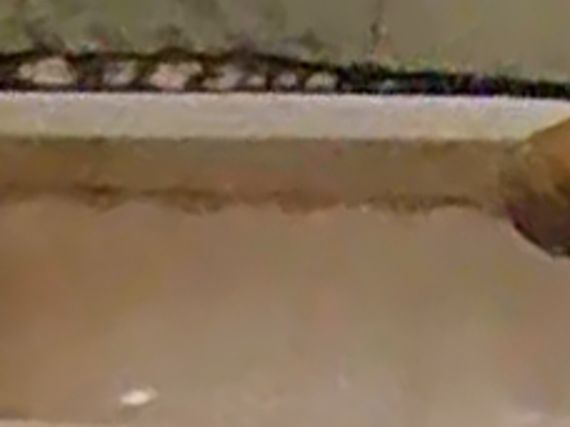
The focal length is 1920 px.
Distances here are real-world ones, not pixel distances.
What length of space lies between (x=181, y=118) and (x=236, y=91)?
0.107 feet

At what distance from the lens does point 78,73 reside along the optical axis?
1.008 m

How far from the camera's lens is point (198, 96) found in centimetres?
100.0

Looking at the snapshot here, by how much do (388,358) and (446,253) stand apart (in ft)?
0.196

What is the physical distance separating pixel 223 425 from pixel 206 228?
0.346 ft

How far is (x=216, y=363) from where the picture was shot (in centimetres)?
102.3

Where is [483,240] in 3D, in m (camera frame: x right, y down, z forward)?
(0.098, 0.014, 0.946)

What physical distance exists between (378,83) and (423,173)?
0.176ft

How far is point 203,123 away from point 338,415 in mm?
167

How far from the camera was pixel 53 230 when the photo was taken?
1.040m

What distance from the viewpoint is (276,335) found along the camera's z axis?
3.319 feet

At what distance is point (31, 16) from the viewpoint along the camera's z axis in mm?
1142

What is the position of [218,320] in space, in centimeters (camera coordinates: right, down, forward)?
(-3.5, 5.7, 102.4)

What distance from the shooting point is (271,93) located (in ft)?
3.254

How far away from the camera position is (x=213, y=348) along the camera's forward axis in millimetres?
1024

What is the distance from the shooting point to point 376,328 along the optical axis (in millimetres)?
978

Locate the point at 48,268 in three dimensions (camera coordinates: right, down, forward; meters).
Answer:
(-0.128, 0.030, 1.046)

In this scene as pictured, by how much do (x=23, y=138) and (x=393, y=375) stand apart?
0.772ft
